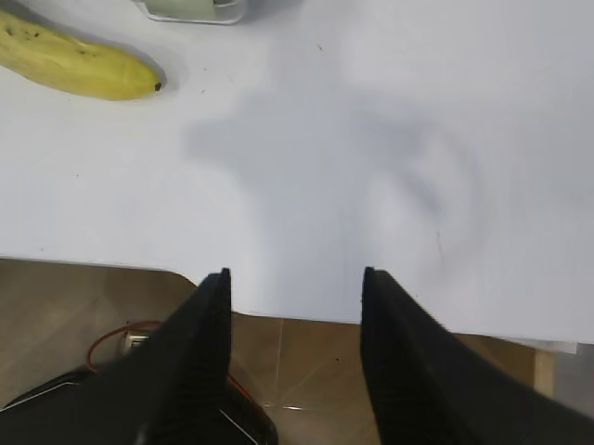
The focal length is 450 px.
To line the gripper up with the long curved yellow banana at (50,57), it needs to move 6.1 inches to the left.
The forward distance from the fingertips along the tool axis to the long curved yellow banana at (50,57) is 8.6 inches.
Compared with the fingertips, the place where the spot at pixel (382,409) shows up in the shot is lower.
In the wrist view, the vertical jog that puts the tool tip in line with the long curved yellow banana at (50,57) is 1.5 inches up.
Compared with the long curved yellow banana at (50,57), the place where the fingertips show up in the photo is lower.
